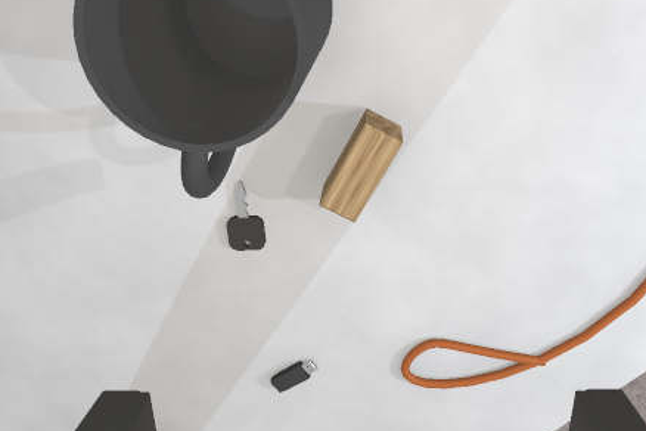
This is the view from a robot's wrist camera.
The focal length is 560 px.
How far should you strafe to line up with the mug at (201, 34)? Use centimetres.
left: 8.1
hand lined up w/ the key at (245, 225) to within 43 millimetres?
no
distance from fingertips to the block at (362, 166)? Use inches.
7.3
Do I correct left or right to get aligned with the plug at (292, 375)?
left
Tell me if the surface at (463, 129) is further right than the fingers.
yes
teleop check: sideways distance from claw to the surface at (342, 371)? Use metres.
left: 0.013
